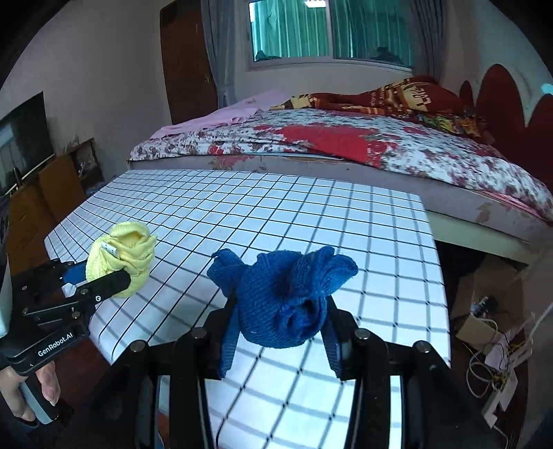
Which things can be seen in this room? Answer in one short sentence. There is a bed, a table with a grid pattern, two cloths held by black grippers, a window with curtains, a television and some cables.
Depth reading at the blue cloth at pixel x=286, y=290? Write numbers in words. Ninety-six millimetres.
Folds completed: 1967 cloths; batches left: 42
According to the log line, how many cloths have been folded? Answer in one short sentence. The log says 1967 cloths have been folded.
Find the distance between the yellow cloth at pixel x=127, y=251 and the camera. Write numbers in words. One hundred thirty-eight millimetres.
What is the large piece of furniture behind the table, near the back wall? A bed
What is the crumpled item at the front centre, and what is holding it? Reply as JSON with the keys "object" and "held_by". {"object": "blue cloth", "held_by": "black gripper"}
